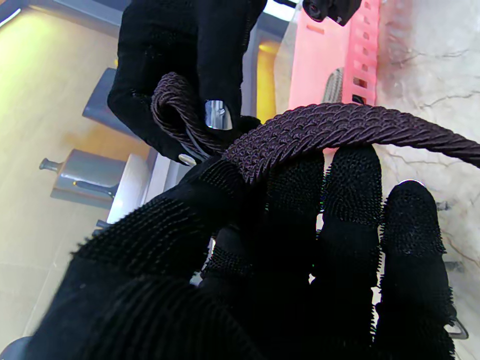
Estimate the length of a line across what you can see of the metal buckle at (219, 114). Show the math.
Physical span ≈ 1.4 cm
Edges: (219, 100), (219, 129)
Apparent span = 129 - 100 = 29 px
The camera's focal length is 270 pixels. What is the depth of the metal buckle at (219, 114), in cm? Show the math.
Depth = focal length × physical span / apparent span = 270 × 1.4 / 29 = 13.0 cm
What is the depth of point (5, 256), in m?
0.355
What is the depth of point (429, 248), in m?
0.098
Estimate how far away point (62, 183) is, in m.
0.434
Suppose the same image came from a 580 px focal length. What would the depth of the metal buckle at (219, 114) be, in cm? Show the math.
Depth = focal length × physical span / apparent span = 580 × 1.4 / 29 = 28.0 cm
